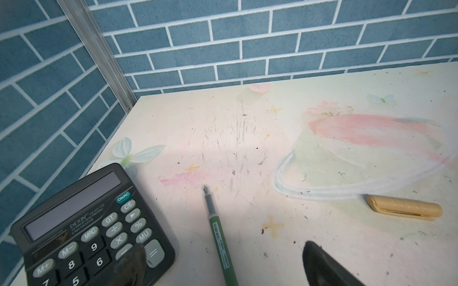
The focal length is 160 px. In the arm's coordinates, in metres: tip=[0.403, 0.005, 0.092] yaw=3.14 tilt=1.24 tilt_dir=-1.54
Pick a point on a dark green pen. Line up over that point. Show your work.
Dark green pen: pixel (215, 223)
Where the gripper would land: (230, 277)
Error right in the image ≈ -0.015 m
Error up in the image ≈ 0.046 m
Image right, in the arm's axes = (cos(yaw), sin(yaw)) = (cos(3.14), sin(3.14)) = (-1.000, 0.002)
Image up, in the arm's axes = (-sin(yaw), cos(yaw)) = (-0.002, -1.000)
Move = error right * image right + error up * image up = -0.015 * (-1.000, 0.002) + 0.046 * (-0.002, -1.000) = (0.015, -0.046) m
Target = tip + move = (0.403, 0.005) + (0.015, -0.046) = (0.418, -0.041) m
Length of the move = sqrt(0.015^2 + (-0.046)^2) = 0.048 m
Lined up to begin with (within 0.02 m)? 0.048 >= 0.02, so no
